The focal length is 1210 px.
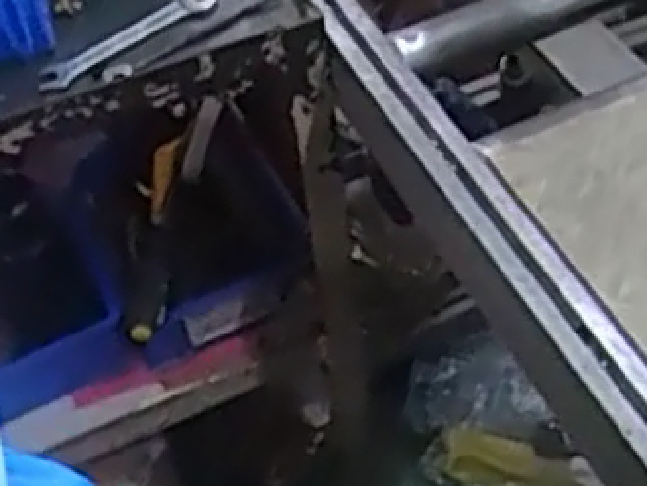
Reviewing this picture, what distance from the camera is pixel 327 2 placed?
0.999 meters

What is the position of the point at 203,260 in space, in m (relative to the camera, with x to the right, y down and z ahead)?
(-0.135, 0.019, 1.401)

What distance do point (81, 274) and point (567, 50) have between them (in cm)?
55.9

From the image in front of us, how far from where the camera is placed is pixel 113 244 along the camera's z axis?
1.274 meters

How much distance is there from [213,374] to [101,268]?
6.09 inches

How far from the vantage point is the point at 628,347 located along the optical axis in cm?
73.4

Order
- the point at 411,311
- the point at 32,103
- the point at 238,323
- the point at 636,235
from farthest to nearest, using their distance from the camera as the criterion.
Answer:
1. the point at 411,311
2. the point at 238,323
3. the point at 32,103
4. the point at 636,235

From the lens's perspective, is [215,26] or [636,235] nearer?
[636,235]

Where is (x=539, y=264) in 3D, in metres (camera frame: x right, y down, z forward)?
(0.143, 0.015, 0.792)

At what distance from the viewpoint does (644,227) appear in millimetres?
786

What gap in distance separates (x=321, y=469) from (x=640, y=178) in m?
0.788

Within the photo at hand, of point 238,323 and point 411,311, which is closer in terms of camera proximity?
point 238,323

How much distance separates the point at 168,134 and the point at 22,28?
13.39 inches

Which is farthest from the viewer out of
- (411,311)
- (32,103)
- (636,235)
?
(411,311)

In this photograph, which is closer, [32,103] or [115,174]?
[32,103]

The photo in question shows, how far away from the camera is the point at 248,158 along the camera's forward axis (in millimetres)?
1294

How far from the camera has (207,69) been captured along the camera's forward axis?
965 millimetres

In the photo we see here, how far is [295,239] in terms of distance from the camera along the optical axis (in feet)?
4.327

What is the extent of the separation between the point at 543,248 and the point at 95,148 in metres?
0.664

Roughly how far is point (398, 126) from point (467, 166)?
0.074 m

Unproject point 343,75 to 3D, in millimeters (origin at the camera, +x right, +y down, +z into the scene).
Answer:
(16, -137, 988)

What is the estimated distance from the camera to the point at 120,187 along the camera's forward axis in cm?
136.1

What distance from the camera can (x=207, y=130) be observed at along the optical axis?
4.264ft
